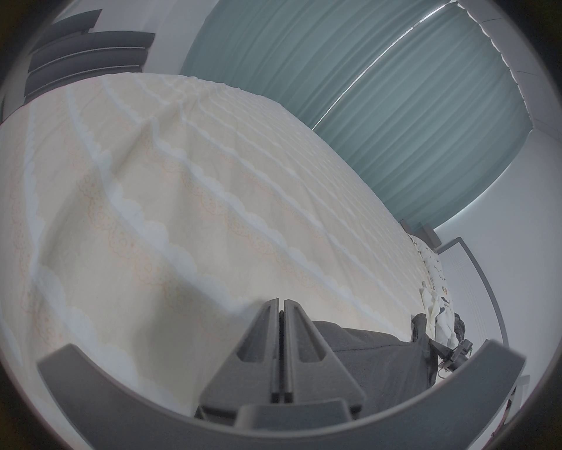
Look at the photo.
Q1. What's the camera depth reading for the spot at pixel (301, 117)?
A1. I'd estimate 1149 mm.

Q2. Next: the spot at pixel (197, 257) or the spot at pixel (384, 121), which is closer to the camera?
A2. Pretty sure it's the spot at pixel (197, 257).

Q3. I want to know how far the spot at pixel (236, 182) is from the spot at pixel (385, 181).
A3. Looks like 1543 mm.

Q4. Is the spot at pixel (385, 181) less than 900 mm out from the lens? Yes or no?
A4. No.

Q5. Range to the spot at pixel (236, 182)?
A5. Maybe 168 mm.

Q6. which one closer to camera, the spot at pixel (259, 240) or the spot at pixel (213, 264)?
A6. The spot at pixel (213, 264) is closest.

